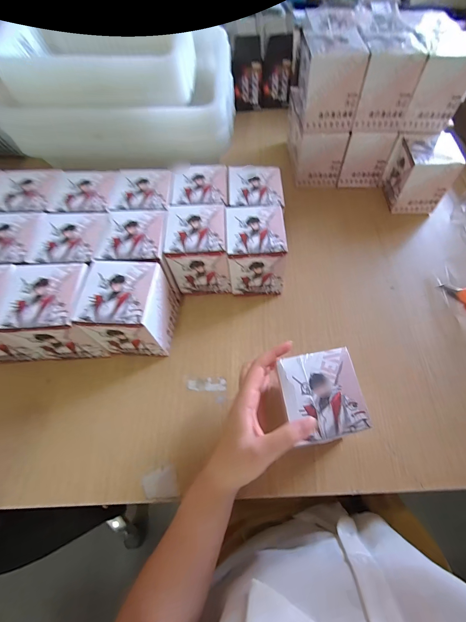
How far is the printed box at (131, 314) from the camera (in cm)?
38.6
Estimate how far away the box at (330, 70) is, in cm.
49.1
